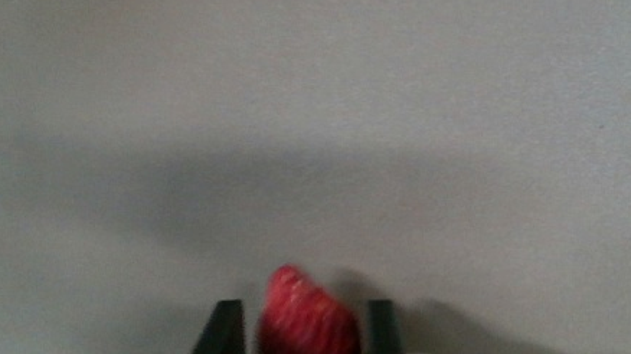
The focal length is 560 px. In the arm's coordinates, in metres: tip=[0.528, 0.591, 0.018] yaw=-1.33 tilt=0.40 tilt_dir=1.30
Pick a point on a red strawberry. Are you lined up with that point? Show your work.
Red strawberry: at (310, 347)
Where the gripper would land: (304, 330)
Gap right in the picture ≈ 0.012 m
Gap up in the picture ≈ 0.003 m
Picture right, in the arm's axes = (cos(yaw), sin(yaw)) = (cos(-1.33), sin(-1.33)) = (0.238, -0.971)
Picture up, in the arm's axes = (-sin(yaw), cos(yaw)) = (0.971, 0.238)
Move = gap right · picture right + gap up · picture up = 0.012 · (0.238, -0.971) + 0.003 · (0.971, 0.238) = (0.006, -0.011) m
Goal = tip + move = (0.528, 0.591) + (0.006, -0.011) = (0.534, 0.580) m
Distance to move = √(0.006² + (-0.011)²) = 0.013 m
Lined up (within 0.02 m)? 0.013 < 0.02, so yes
